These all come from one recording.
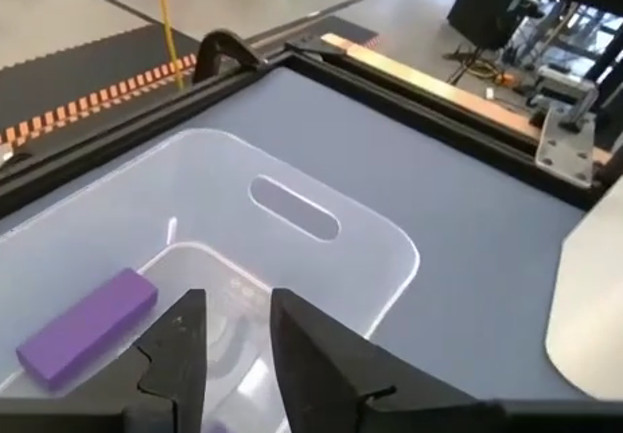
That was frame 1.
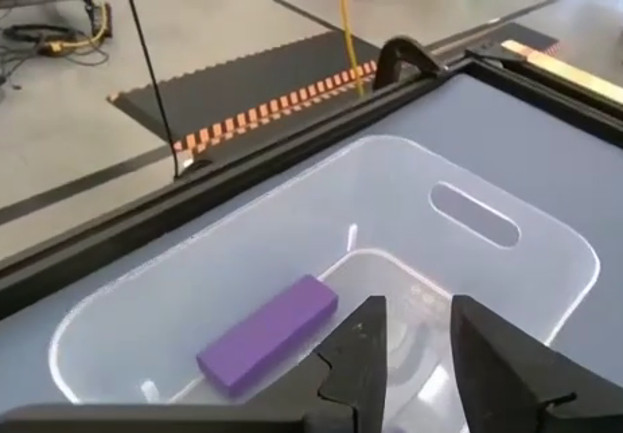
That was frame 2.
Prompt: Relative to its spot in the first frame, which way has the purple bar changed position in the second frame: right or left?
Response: right

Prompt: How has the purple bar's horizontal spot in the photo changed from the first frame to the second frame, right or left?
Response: right

